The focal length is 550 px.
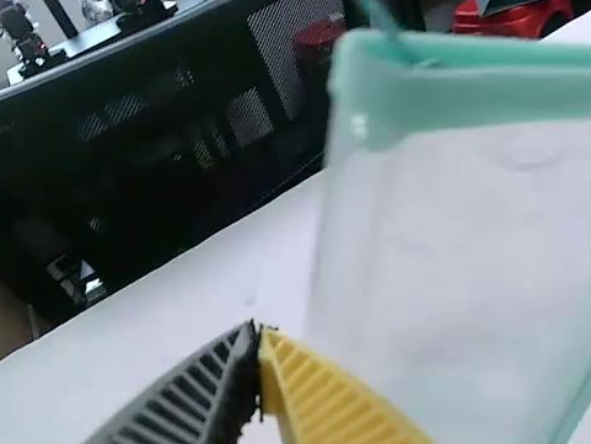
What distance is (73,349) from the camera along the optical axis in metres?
0.461

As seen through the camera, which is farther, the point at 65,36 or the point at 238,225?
the point at 65,36

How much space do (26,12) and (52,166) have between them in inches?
23.92

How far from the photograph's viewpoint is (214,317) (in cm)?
42.9

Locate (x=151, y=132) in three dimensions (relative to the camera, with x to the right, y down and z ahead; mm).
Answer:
(-148, -92, 575)

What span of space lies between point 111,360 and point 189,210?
0.885 feet

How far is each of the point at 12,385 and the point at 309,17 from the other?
0.453m

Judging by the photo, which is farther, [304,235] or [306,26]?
[306,26]

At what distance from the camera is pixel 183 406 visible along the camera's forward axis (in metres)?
0.100

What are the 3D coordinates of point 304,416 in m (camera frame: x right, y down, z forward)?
(0.002, 0.036, 0.101)

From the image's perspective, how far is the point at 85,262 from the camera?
0.693m

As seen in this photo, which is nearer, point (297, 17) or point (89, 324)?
point (89, 324)

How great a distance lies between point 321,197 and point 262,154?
18.5 cm

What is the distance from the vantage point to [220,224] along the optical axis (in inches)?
27.36

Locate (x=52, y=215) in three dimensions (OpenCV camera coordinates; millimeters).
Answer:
(-268, -7, 611)

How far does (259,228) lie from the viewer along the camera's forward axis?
51.1cm

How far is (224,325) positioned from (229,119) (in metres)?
0.281

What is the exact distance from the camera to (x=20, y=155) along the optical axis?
0.529 metres

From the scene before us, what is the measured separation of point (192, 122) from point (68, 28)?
0.885m

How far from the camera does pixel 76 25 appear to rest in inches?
60.16

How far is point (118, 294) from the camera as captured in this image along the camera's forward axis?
504 millimetres

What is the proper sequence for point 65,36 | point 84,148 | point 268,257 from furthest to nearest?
point 65,36, point 84,148, point 268,257

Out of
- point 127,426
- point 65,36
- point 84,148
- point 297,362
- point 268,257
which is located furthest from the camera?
point 65,36
